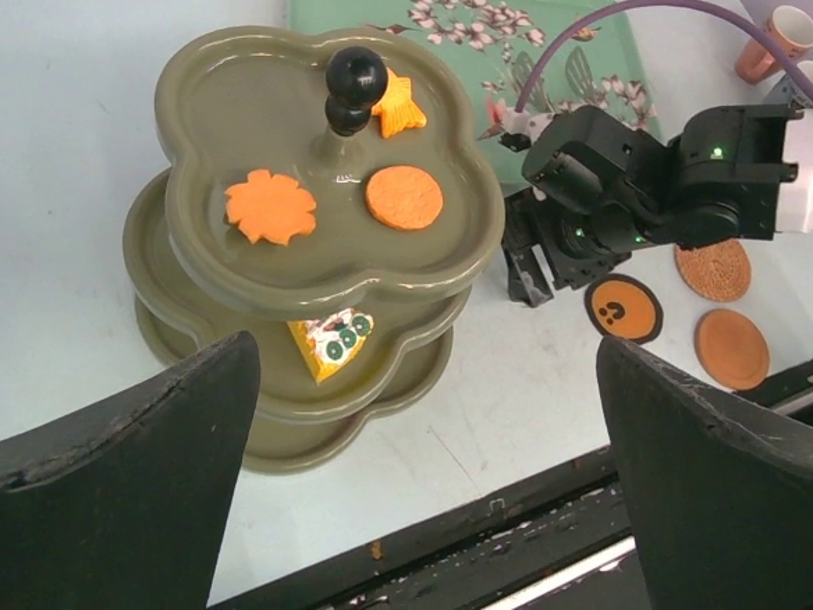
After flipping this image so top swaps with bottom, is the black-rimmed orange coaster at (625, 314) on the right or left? right
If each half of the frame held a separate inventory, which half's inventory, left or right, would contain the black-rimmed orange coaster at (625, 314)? right
